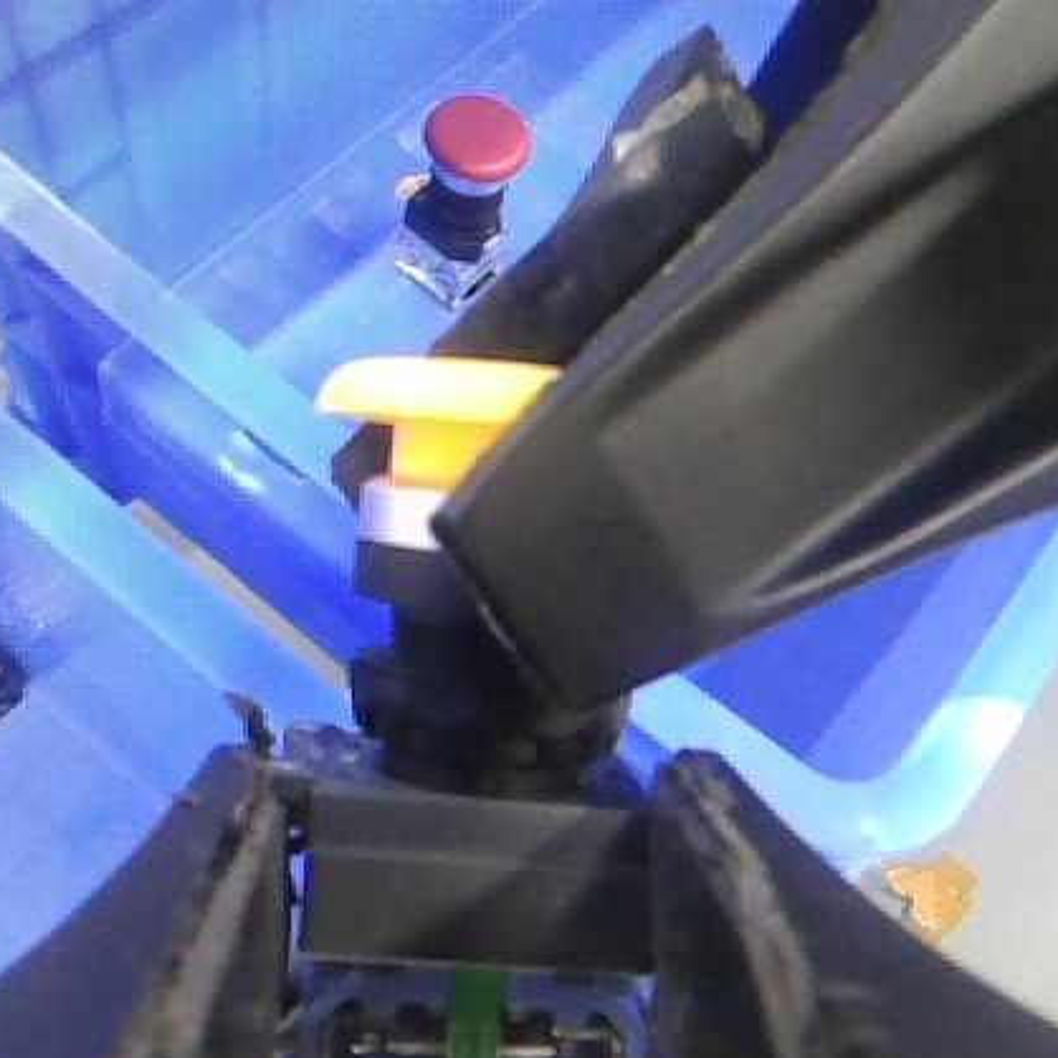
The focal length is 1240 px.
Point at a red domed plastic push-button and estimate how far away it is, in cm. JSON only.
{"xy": [474, 132], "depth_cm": 43.6}
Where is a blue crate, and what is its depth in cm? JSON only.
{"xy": [165, 175], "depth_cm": 43.5}
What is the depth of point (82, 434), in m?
0.413
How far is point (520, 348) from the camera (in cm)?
13.2
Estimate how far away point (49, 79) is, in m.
0.365
